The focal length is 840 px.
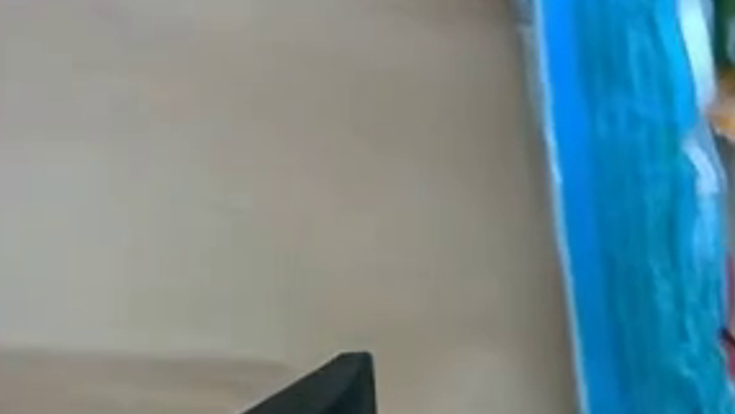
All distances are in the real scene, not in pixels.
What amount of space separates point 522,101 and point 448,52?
1.5cm

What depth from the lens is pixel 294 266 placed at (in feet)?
0.510

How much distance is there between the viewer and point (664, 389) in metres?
0.122

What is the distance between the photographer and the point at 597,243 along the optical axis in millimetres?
120

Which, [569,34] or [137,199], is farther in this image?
[137,199]

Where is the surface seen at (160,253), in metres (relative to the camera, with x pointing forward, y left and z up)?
(0.160, 0.036, -0.008)

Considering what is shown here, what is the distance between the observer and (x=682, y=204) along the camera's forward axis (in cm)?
11.8

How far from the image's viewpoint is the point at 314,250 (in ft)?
0.507

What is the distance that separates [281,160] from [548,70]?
0.055m

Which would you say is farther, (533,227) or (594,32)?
(533,227)

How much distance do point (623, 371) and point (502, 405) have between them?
3.3 cm

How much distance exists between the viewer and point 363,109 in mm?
151

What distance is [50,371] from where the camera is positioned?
16.5 centimetres

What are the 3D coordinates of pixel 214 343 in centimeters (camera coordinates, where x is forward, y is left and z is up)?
(15.9, 2.7, -2.5)

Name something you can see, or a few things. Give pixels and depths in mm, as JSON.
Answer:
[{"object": "granola bar wrappers", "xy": [633, 181], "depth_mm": 118}]

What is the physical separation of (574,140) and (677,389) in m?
0.042

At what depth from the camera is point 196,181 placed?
0.517 feet
